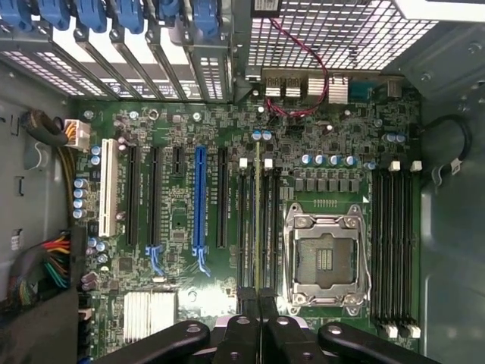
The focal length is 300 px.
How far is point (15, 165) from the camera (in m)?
0.211
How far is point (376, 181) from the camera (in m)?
0.277
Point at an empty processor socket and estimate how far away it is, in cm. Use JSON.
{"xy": [323, 257], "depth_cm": 27.4}
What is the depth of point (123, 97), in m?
0.268
